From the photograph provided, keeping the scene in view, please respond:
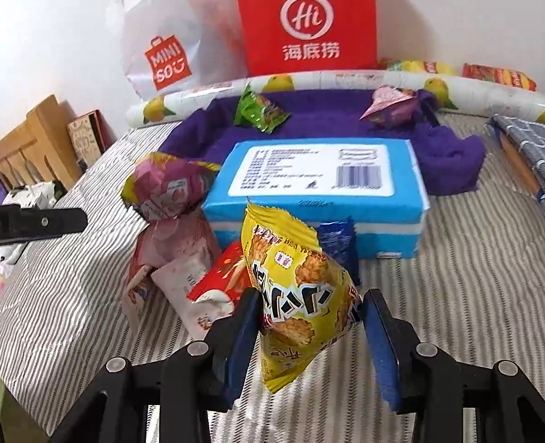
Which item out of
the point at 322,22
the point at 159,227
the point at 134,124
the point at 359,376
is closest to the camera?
the point at 359,376

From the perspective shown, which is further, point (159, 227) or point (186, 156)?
point (186, 156)

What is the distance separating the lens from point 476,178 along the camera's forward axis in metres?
0.226

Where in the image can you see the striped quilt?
(467,278)

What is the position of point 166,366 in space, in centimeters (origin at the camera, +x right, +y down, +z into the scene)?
(-3.1, 4.0, 6.8)

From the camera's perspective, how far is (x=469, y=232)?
0.657ft

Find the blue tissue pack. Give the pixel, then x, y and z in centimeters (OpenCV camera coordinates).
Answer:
[321, 191], at (3.2, -2.0, 18.2)

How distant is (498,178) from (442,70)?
0.949ft

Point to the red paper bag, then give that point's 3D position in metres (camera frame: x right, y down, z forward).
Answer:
[307,13], at (0.043, -0.334, 0.359)

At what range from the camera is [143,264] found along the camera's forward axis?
21.1cm

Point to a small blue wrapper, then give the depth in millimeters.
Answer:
(339, 246), 172 millimeters

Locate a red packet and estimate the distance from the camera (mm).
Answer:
[220, 283], 176 mm

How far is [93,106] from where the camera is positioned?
0.715 metres

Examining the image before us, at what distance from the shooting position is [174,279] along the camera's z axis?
20.0cm

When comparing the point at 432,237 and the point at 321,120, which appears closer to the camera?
the point at 432,237

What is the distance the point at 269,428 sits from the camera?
13.2 cm

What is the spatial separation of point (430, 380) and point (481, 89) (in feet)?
1.535

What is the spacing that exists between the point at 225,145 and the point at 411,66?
360 mm

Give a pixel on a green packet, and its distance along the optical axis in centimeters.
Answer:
(257,109), 37.2 centimeters

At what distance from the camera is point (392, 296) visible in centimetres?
17.7

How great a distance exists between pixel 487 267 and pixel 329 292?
0.565ft

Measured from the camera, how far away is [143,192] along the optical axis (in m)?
0.206

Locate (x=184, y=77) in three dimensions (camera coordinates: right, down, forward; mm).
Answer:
(-171, -262, 455)
